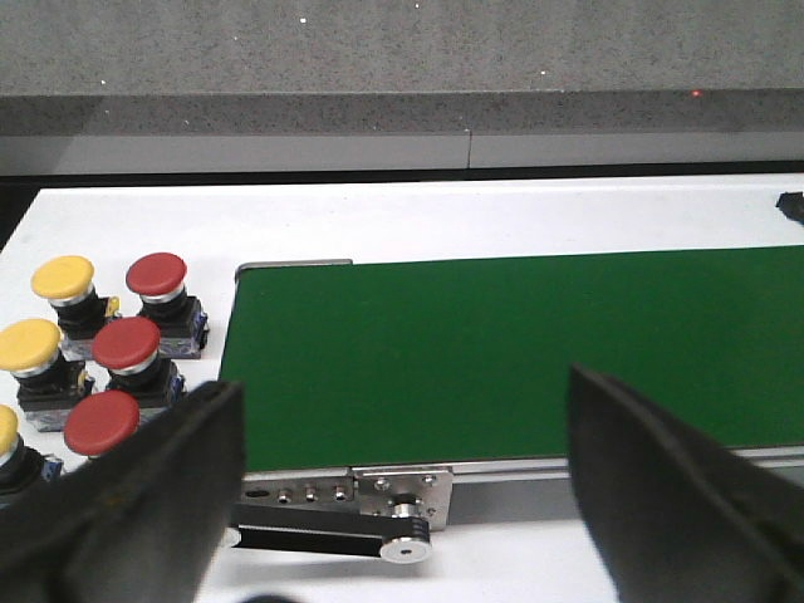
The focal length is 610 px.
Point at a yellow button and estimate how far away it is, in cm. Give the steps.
Pixel: (65, 277)
Edge pixels: (33, 277), (92, 277)
Apparent size = 92 - 33 = 59 px
Real size ≈ 3.7 cm
Distance from the camera = focal length × real size / apparent size = 610 × 3.7 / 59 = 38.3 cm
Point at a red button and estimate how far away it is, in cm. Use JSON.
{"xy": [102, 420], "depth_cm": 32.9}
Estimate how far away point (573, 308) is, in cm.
39.2
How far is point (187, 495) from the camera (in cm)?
8.6
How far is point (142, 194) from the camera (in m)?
0.593
